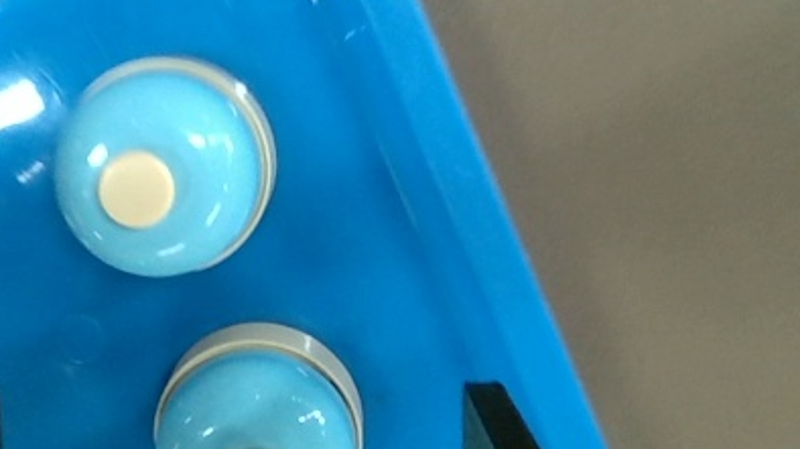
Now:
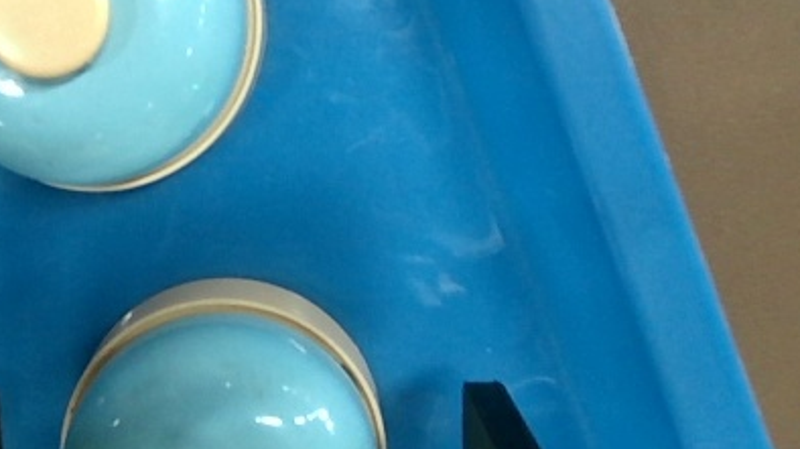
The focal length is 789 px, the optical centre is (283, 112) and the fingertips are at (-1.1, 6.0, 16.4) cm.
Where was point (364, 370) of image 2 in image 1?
[349, 381]
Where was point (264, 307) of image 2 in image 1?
[280, 345]
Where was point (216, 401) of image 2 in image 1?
[250, 407]
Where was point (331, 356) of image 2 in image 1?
[323, 376]
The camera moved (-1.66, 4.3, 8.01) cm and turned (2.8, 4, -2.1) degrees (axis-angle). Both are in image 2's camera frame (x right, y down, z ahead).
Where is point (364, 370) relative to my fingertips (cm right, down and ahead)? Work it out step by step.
In image 1: (349, 381)
Lens distortion: small
Corrected for the turn = (349, 381) rotated by (-2.8, -4, 2.1) degrees = (284, 425)
Disparity in x = 284 - 364 = -80 px
Pixels from centre = 284 - 283 = 1 px
Depth = (focal length * move right - pixels from centre * move ahead) / disparity = (789 * (-1.66) - 1 * 8.01) / (-80) = (-1309.74 - 8.01) / (-80) = -1317.75 / (-80) = 16.5 cm
Right of the camera = (x - centre x) * depth / focal length = (364 - 283) * 16.5 / 789 = 1.7 cm
Down from the camera = (y - centre y) * depth / focal length = (370 - 112) * 16.5 / 789 = 5.4 cm
From the fingertips = (right, down, depth) - fingertips = (1.7, 5.4, 16.5) - (-1.1, 6.0, 16.4) = (2.8, -0.6, 0.1) cm
Is that point where the fingertips would close? maybe
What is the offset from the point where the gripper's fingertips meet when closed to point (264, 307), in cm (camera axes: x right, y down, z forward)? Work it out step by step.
In image 1: (280, 345)
Lens distortion: small
Corrected for the turn = (280, 345) rotated by (-2.8, -4, 2.1) degrees = (215, 387)
Disparity in y = 387 - 307 = 80 px
Pixels from centre = 387 - 112 = 275 px
Depth = (focal length * move down - pixels from centre * move ahead) / disparity = (789 * 4.3 - 275 * 8.01) / 80 = (3392.7 - 2202.75) / 80 = 1189.95 / 80 = 14.9 cm
Right of the camera = (x - centre x) * depth / focal length = (264 - 283) * 14.9 / 789 = -0.4 cm
Down from the camera = (y - centre y) * depth / focal length = (307 - 112) * 14.9 / 789 = 3.7 cm
From the fingertips = (right, down, depth) - fingertips = (-0.4, 3.7, 14.9) - (-1.1, 6.0, 16.4) = (0.7, -2.3, -1.5) cm
Is that point where the fingertips would close? no
